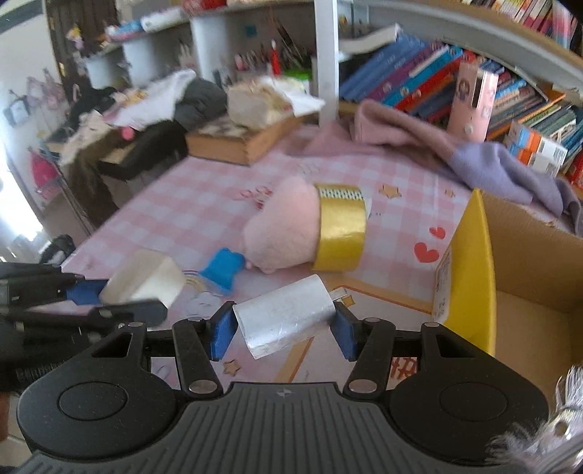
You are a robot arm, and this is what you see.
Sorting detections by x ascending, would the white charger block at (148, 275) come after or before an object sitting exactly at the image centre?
before
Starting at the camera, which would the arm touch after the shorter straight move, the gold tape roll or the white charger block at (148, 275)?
the white charger block
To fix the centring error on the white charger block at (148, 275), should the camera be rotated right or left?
left
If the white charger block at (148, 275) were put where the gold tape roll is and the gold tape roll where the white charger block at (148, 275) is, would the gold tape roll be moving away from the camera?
no
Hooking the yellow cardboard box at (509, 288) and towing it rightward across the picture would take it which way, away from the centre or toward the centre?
away from the centre
